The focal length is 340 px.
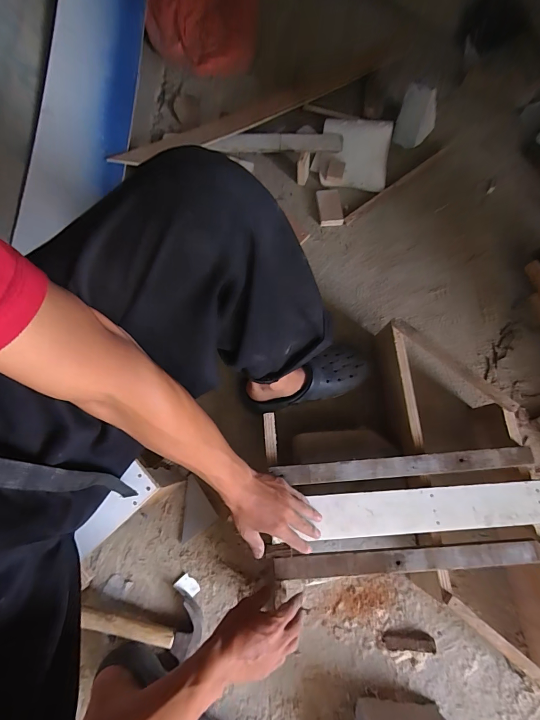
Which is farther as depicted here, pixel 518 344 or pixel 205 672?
pixel 518 344

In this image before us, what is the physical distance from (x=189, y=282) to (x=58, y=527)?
0.304 metres

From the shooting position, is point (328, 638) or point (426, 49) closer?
point (328, 638)

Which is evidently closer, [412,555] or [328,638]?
[412,555]

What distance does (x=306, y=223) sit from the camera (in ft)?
2.837

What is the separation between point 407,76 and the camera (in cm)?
101.1

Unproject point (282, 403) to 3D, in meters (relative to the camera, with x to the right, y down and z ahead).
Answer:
(0.024, 0.083, 0.651)

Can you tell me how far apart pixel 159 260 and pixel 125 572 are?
0.632m

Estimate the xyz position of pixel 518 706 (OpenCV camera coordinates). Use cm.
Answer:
(42.7, 59.5, 57.8)

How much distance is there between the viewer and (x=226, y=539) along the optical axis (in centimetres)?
63.9

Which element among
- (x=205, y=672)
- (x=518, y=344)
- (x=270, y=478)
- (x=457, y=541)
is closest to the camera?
(x=205, y=672)

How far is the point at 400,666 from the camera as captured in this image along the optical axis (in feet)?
1.942

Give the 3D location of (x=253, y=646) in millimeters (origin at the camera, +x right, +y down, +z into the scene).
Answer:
(-21, 353, 415)

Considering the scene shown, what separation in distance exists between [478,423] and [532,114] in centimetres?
103.3

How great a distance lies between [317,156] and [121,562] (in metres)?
1.046

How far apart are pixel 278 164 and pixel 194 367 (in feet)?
2.503

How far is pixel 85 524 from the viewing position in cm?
41.9

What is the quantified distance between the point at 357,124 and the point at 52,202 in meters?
0.845

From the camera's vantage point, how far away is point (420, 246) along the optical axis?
85.1cm

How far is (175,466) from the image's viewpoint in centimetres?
65.6

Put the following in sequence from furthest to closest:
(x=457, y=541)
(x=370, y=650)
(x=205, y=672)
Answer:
(x=370, y=650)
(x=457, y=541)
(x=205, y=672)

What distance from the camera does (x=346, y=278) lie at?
819 millimetres

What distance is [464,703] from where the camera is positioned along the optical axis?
1.905 ft
